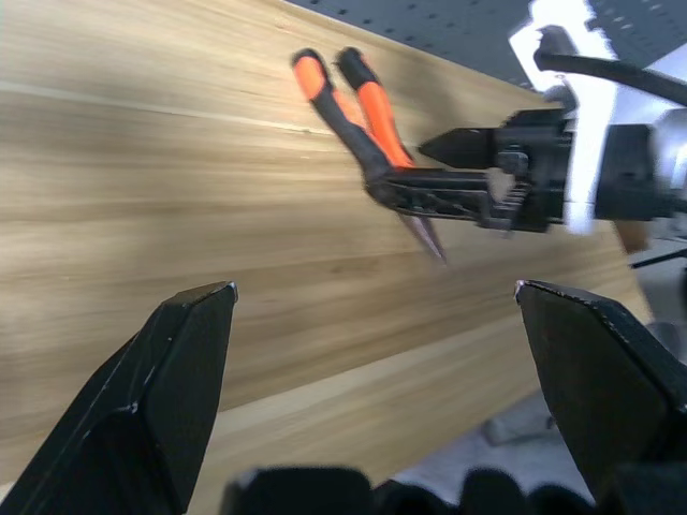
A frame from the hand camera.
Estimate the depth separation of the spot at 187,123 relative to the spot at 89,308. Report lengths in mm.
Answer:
43 millimeters
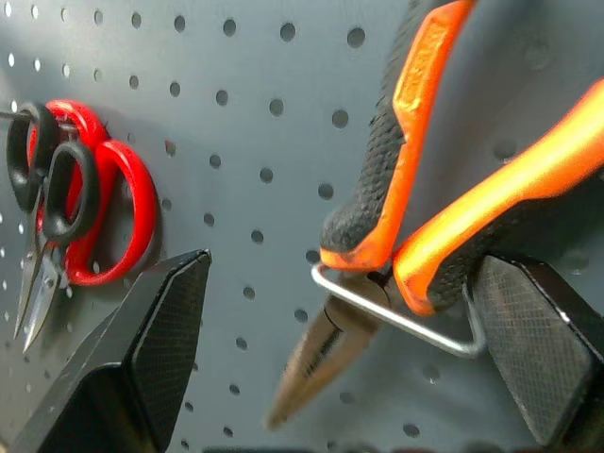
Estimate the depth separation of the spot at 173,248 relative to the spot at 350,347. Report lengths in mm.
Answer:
65 millimeters
